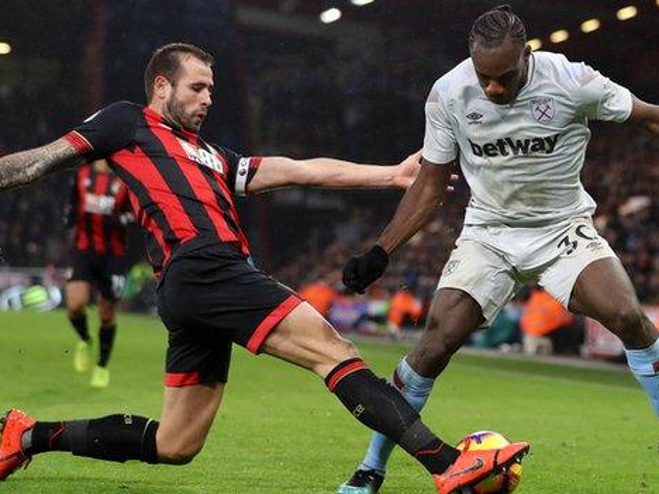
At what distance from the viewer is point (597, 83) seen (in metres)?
6.03

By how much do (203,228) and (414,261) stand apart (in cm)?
2256

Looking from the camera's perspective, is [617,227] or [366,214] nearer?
[617,227]

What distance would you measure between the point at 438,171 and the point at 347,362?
1361mm

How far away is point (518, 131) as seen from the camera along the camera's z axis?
19.9ft

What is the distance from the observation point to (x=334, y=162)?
18.8 feet

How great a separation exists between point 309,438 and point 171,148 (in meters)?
3.48

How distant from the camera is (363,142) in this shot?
1251 inches

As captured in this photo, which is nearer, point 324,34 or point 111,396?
point 111,396

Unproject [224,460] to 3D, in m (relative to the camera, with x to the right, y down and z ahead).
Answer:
(-0.56, 1.15, 7.27)

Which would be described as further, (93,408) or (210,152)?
(93,408)

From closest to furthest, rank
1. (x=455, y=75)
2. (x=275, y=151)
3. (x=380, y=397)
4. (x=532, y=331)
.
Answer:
(x=380, y=397) → (x=455, y=75) → (x=532, y=331) → (x=275, y=151)

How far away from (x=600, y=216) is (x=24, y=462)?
2098 cm

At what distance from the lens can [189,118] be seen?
5554mm

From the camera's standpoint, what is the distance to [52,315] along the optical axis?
26.4 m

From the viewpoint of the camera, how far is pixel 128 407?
10.2 m

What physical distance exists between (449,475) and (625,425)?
556cm

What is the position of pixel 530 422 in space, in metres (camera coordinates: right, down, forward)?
(1.50, 1.32, 10.08)

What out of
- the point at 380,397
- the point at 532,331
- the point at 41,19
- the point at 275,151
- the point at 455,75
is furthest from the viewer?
the point at 275,151

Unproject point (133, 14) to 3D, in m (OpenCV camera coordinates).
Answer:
(-4.14, -4.90, 28.56)

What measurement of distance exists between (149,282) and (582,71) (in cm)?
2803

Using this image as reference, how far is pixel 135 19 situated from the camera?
28.2 metres

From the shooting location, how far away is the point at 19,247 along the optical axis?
32.8 m
